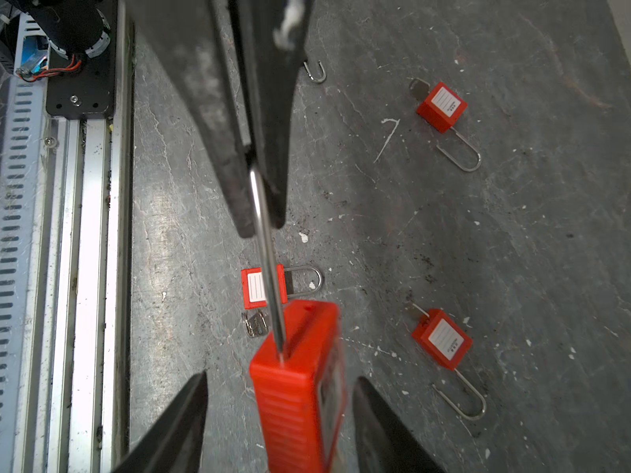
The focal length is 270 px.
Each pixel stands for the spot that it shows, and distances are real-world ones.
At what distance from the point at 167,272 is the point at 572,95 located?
0.582 meters

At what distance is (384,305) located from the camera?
31.4 centimetres

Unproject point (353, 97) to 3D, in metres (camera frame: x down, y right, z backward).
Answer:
(-0.170, 0.046, -0.358)

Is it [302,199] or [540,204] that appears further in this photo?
[540,204]

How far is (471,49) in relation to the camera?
410 millimetres

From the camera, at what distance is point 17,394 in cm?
22.0

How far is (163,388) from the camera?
0.251 metres

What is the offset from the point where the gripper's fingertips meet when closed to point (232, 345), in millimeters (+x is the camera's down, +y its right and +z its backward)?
(57, -75, -178)

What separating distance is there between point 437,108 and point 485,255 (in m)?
0.179

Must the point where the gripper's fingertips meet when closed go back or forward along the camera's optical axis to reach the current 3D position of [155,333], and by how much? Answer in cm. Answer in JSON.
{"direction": "forward", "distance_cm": 16.5}

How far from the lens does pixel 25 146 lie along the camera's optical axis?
259 mm

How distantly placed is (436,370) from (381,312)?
0.083 metres

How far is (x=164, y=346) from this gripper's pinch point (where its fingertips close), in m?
0.225

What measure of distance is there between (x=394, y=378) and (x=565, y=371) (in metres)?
0.202

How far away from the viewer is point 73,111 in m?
0.272

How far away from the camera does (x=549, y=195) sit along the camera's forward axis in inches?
15.21

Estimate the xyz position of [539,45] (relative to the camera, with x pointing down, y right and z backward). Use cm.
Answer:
(-25.9, 31.9, -43.3)

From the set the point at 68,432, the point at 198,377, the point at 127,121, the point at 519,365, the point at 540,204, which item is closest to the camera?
the point at 198,377

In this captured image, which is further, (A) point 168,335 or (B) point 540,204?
(B) point 540,204

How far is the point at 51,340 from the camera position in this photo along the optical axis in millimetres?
234

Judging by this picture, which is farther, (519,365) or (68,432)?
(519,365)

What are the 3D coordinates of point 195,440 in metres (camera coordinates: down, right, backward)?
(0.057, -0.036, -0.076)

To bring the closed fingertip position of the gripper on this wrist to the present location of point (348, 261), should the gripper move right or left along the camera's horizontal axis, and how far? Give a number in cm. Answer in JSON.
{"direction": "right", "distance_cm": 4.9}

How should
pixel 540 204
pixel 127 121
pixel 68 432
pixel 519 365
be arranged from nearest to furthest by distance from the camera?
1. pixel 68 432
2. pixel 127 121
3. pixel 519 365
4. pixel 540 204

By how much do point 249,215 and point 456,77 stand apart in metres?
0.433

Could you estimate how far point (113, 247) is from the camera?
0.863 ft

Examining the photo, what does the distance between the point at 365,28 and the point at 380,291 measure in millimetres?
338
